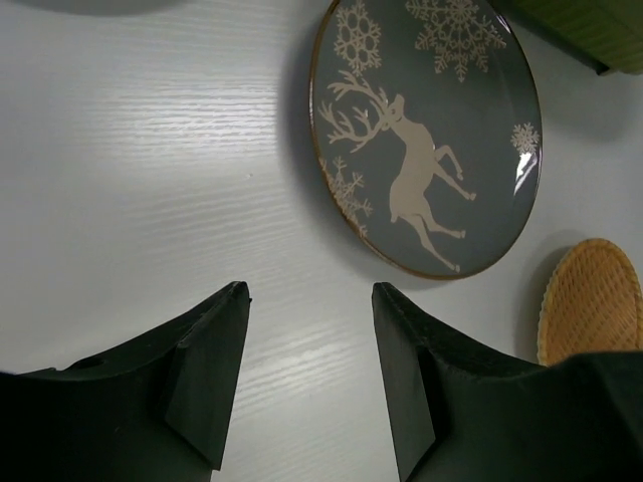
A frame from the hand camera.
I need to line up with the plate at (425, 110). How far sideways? right: 0.08 metres
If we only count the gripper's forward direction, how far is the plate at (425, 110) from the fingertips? 0.16 metres
